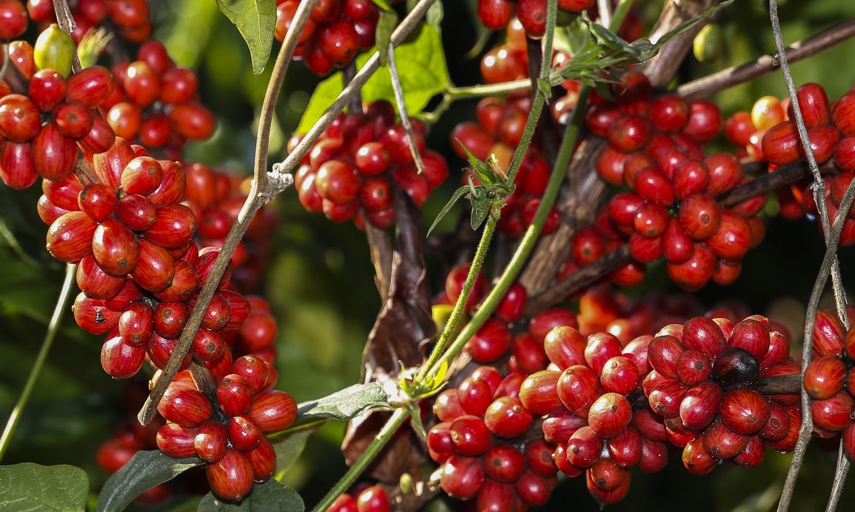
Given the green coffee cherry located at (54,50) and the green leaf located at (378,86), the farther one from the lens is the green leaf.
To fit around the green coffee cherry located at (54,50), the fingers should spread 10 mm.
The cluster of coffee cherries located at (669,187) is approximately 50 mm in width.
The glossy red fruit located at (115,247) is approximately 10 mm in width.
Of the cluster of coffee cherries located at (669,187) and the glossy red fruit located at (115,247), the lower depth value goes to the glossy red fruit.
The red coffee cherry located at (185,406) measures 12 mm across.
